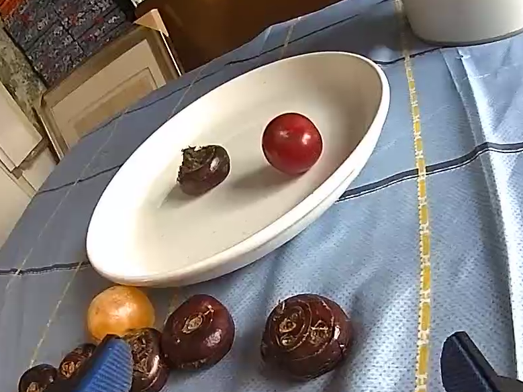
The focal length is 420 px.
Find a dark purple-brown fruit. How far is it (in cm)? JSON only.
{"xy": [309, 331], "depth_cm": 17.1}
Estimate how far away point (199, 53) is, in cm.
118.2
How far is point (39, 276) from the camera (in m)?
0.396
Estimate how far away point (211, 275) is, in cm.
22.2
